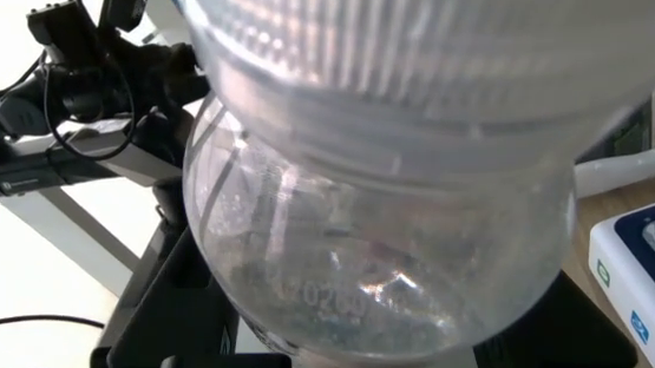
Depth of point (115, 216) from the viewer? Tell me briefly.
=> From the viewpoint of this photo, point (115, 216) is 1382 mm away.
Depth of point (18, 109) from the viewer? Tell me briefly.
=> From the viewpoint of this photo, point (18, 109) is 388 mm away.
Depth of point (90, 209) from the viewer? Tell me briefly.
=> From the viewpoint of this photo, point (90, 209) is 1300 mm away.
